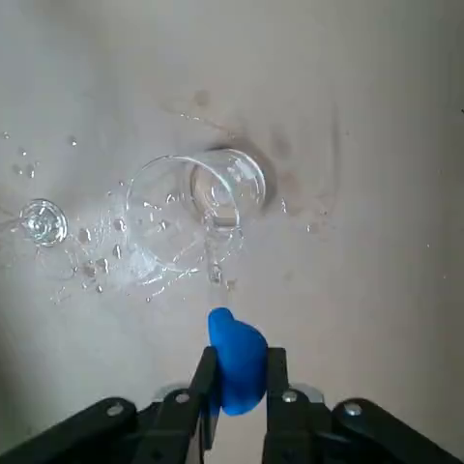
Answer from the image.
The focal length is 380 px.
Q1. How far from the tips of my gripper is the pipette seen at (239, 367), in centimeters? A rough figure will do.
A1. around 2 cm

